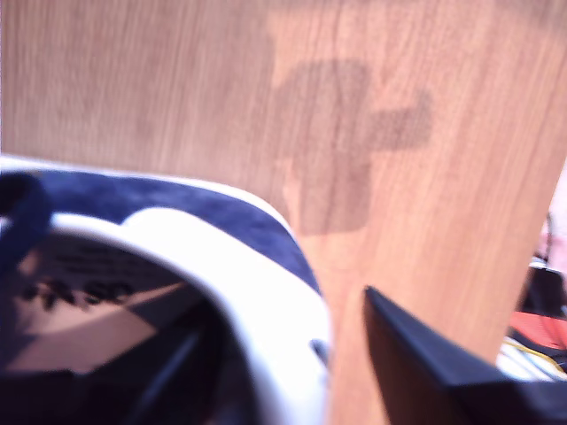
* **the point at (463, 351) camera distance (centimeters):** 9
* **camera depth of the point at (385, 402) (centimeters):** 11
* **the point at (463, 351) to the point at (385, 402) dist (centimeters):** 3
